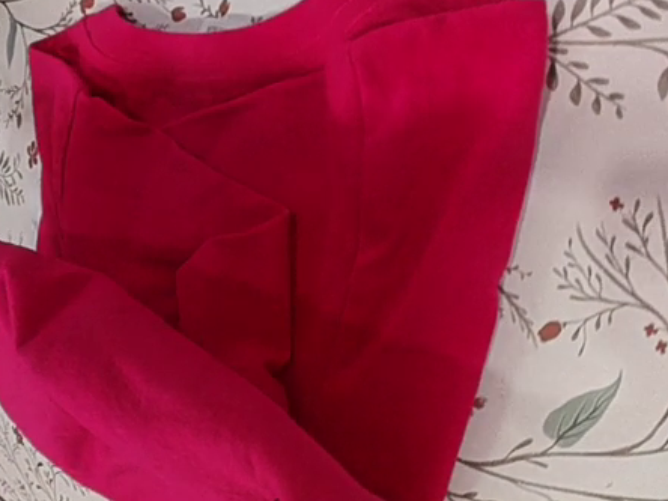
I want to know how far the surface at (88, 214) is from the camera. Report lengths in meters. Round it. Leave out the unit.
0.24

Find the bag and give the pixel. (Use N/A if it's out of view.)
N/A

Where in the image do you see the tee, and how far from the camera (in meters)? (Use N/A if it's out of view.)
(312, 197), 0.18 m

